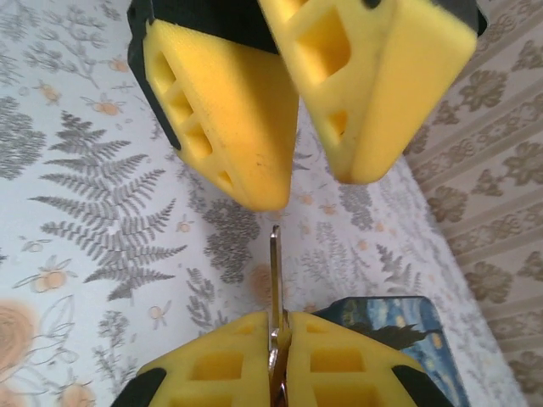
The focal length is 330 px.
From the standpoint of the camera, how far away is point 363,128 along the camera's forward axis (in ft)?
0.203

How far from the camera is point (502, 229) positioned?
0.515 m

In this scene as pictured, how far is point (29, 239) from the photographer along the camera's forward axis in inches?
8.26

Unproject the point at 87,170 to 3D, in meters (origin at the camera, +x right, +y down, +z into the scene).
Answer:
(-0.143, -0.026, 0.253)

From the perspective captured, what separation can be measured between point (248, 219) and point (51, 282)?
169 millimetres

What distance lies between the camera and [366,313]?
0.825 feet

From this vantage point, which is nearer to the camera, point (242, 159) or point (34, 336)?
point (242, 159)

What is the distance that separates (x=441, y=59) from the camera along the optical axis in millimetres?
61

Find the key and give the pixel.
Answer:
[275,254]

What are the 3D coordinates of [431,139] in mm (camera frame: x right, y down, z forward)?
(286, -116, 599)

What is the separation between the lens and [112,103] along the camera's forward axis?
0.967 ft

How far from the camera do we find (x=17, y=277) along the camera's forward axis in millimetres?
197

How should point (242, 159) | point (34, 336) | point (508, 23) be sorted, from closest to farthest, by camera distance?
point (242, 159), point (34, 336), point (508, 23)

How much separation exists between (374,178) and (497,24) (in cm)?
61.8

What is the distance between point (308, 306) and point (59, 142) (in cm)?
25.4

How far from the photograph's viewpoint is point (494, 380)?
0.450 meters

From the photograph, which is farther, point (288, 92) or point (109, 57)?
point (109, 57)

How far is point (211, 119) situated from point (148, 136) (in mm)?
232
